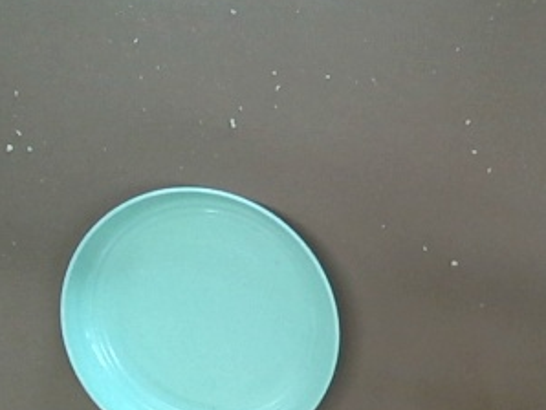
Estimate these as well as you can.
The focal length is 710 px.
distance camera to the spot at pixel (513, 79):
18.2 inches
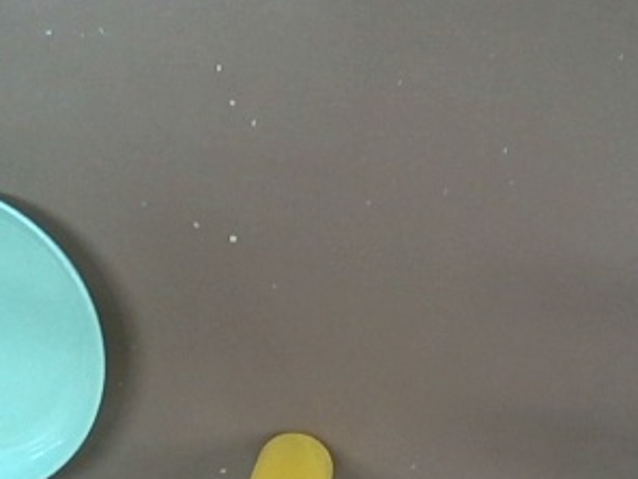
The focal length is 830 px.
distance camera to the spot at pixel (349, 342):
19.5 inches
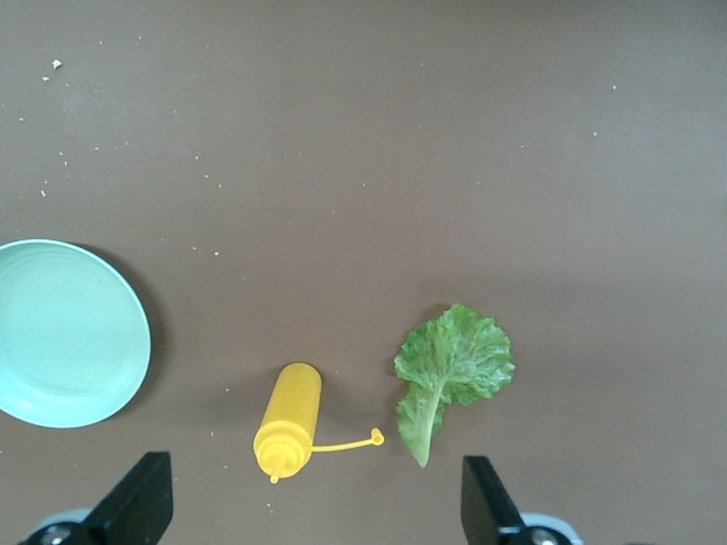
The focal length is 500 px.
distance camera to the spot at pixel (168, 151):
19.0 inches
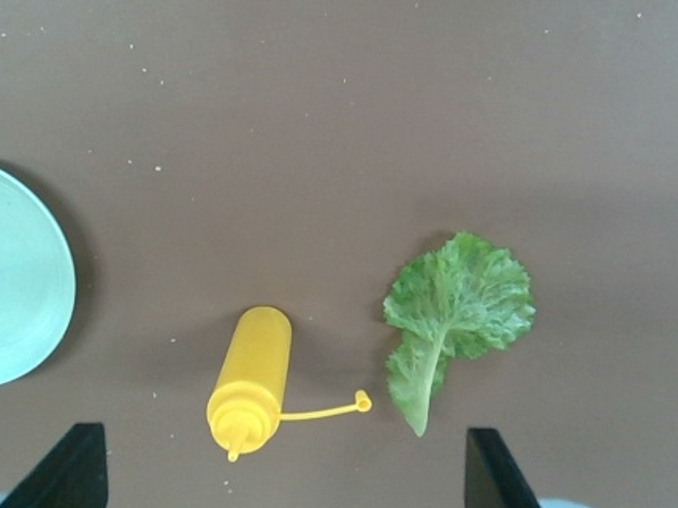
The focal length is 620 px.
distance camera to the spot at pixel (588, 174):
19.7 inches
